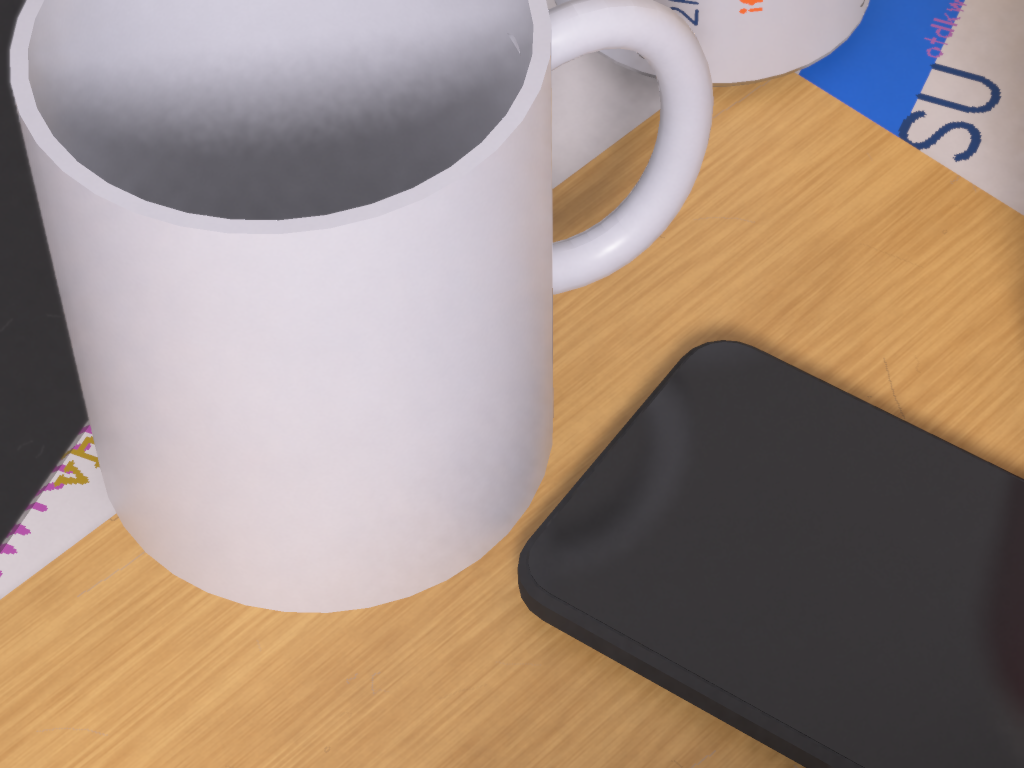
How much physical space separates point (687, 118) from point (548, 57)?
0.196 ft

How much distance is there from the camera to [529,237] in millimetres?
428

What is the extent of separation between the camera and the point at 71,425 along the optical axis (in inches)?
65.14

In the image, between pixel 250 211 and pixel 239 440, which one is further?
pixel 250 211

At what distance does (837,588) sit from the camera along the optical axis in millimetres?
460

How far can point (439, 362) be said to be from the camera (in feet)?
1.392

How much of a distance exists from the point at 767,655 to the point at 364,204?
5.05 inches

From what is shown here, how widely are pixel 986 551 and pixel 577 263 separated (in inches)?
3.77

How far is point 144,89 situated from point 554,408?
0.103 metres

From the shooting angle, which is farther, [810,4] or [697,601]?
[810,4]

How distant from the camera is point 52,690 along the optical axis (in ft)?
1.502

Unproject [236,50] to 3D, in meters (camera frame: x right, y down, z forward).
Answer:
(-0.052, -0.063, 0.473)

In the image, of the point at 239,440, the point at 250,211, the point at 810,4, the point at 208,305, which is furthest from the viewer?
the point at 810,4

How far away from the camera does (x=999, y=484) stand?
474 mm

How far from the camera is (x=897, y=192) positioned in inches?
21.08

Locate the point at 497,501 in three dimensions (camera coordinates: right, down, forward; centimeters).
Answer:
(-0.3, 2.2, 46.8)

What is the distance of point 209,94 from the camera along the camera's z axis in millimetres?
478
